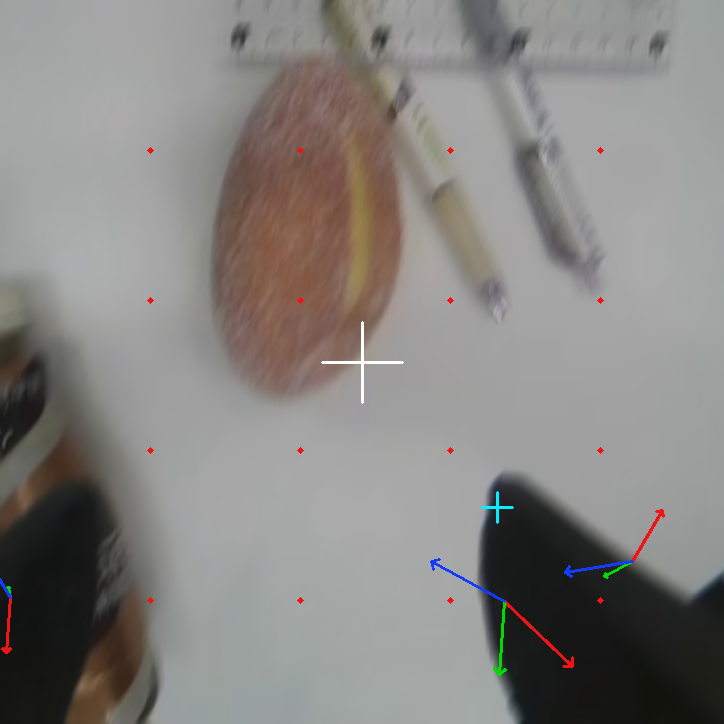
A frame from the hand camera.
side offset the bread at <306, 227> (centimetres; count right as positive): +0.6
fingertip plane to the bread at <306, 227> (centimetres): 12.0
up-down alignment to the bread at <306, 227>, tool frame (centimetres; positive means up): +2.4
